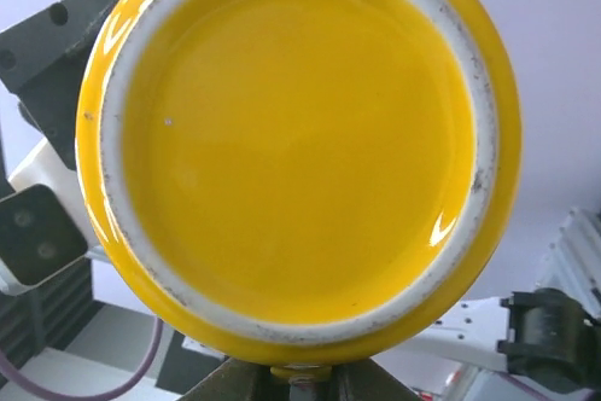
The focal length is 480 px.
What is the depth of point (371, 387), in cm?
8.8
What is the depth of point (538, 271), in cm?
75.9
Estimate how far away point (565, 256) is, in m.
0.693
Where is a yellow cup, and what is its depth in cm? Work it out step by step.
Position in the image: (298, 141)
Endpoints: (80, 170), (517, 170)
Size in the image = 517 - 80 = 437 px
Real size ≈ 8.2 cm
Distance = focal length × real size / size in the image = 480 × 8.2 / 437 = 9.0 cm
